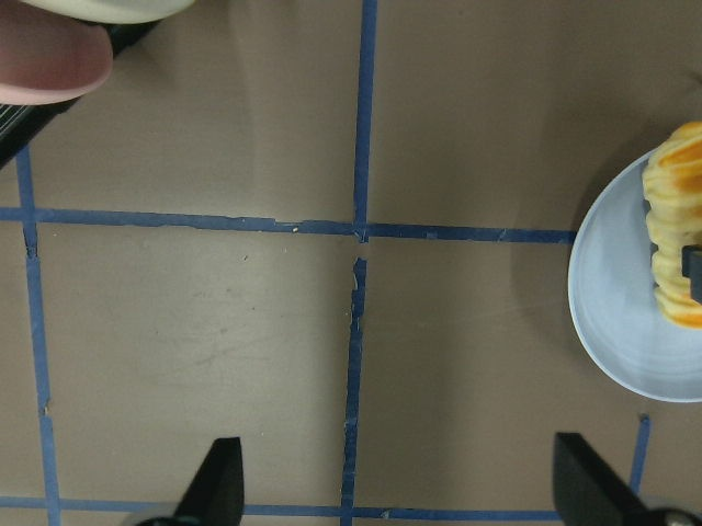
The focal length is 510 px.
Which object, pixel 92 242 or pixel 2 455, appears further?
pixel 2 455

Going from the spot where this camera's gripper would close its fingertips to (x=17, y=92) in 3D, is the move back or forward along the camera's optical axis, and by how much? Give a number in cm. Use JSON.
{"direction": "forward", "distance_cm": 6.9}

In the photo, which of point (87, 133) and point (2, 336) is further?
point (2, 336)

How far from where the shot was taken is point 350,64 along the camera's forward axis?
0.352m

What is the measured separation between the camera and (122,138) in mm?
357

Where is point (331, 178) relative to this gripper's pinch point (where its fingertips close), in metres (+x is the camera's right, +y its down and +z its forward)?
(-0.028, -0.120, 0.207)

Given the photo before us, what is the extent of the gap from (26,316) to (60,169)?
0.115 meters

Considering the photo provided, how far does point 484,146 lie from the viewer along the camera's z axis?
1.200ft

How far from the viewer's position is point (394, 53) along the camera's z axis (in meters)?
0.351

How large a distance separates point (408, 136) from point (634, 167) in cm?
15.6

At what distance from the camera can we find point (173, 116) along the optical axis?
35.5 cm

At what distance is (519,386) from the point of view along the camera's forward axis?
1.331 feet

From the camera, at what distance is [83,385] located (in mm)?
395

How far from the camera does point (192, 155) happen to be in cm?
36.1

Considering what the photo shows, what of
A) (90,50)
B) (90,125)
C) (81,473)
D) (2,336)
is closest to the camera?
(90,50)

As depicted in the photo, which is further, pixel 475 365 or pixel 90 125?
pixel 475 365

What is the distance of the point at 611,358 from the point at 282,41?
13.14 inches

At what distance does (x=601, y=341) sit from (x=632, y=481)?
0.139 meters

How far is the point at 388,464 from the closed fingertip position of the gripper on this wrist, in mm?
278

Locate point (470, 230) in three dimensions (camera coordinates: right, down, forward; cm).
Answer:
(8.6, -2.6, 37.8)

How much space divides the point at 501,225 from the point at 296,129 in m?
0.165

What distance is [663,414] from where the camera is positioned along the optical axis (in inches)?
16.33

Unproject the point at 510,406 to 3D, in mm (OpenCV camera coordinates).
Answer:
(126, 113, 409)

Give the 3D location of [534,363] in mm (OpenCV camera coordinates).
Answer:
(143, 78, 402)

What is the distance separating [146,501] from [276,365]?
0.162 metres

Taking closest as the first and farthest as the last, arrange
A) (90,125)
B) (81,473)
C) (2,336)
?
(90,125), (2,336), (81,473)

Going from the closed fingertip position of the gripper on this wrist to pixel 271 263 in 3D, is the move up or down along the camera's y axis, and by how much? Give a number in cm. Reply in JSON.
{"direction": "up", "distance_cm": 5.9}
